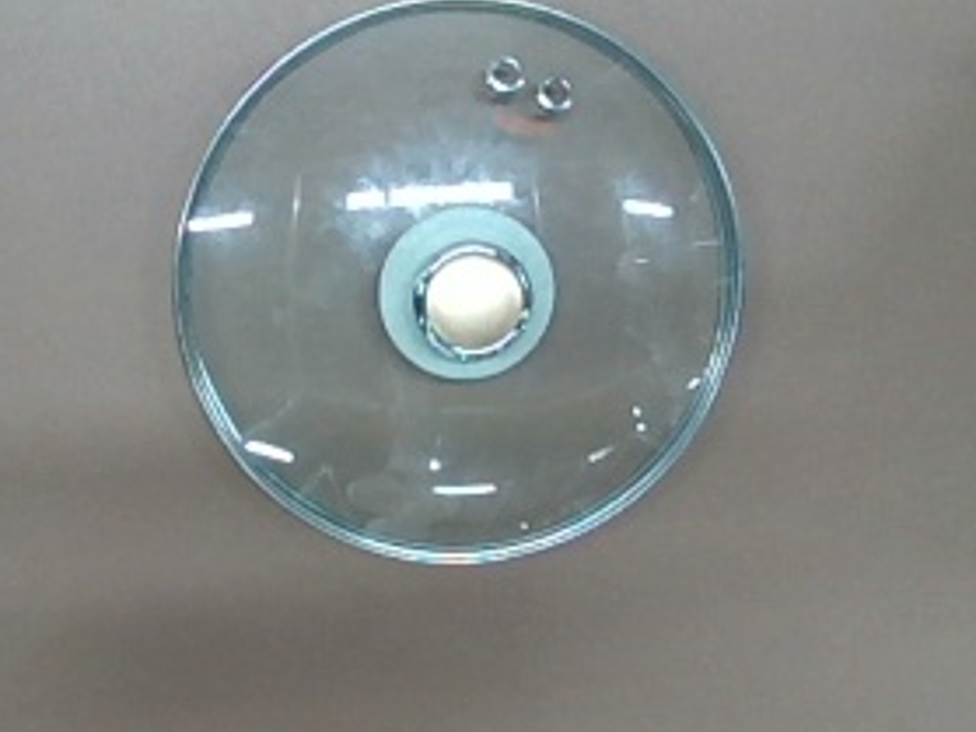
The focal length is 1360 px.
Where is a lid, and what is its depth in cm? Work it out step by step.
Position in the image: (460, 271)
Edge pixels: (176, 280), (739, 280)
Span in the image = 739 - 176 = 563 px
Physical span ≈ 23.7 cm
Depth = focal length × physical span / span in the image = 1360 × 23.7 / 563 = 57.3 cm
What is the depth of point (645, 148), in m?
0.564
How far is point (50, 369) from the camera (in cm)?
57.7
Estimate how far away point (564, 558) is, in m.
0.596
